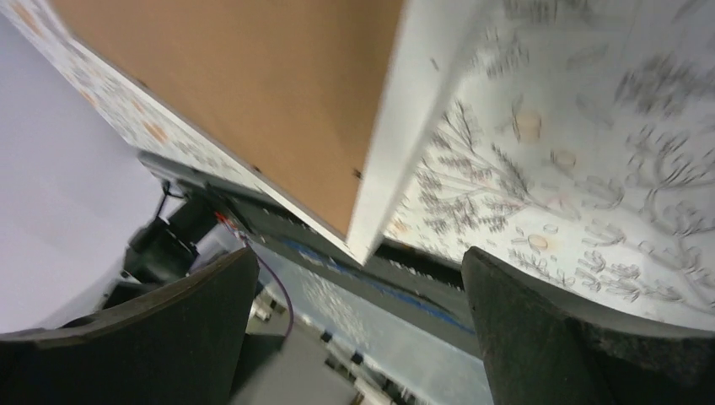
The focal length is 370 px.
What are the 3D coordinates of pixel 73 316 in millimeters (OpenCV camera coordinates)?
(-605, 232, 760)

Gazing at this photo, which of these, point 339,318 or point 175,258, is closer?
point 175,258

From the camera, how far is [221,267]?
0.369 ft

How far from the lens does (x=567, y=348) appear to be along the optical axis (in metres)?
0.072

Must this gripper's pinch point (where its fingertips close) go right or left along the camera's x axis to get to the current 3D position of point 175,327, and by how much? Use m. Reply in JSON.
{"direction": "left", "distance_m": 0.042}

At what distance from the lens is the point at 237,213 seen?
531 mm

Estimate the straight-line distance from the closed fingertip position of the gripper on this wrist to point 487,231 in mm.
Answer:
82

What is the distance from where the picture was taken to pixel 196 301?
3.72 inches

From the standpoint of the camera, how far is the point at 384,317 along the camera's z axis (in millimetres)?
446

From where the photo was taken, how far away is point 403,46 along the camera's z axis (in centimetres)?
10.9

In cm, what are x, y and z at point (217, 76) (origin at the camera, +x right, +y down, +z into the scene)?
(-8.3, -7.5, 20.8)

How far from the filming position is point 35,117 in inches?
25.28

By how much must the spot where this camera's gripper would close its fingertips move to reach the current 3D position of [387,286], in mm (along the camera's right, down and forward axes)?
(27, 59, 206)

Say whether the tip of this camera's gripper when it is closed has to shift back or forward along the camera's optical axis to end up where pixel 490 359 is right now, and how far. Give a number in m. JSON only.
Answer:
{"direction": "back", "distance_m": 0.033}

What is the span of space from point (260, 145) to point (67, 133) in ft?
2.172

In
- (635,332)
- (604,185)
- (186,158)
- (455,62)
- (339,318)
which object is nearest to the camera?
(635,332)

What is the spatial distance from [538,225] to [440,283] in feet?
0.400

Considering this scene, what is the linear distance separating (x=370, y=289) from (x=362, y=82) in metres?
0.285

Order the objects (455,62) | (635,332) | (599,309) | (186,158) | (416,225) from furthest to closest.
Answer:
(186,158) > (416,225) > (455,62) > (599,309) > (635,332)

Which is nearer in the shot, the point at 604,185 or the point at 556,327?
the point at 556,327

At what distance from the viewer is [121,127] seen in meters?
0.633

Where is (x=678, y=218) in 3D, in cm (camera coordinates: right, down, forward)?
(10.8, 0.4, 12.2)

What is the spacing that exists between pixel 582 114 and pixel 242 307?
0.431 ft

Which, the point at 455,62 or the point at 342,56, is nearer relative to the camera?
the point at 455,62

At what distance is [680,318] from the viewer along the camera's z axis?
0.153 m

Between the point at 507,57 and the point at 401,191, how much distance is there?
93mm

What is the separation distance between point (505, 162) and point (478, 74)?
0.040 meters
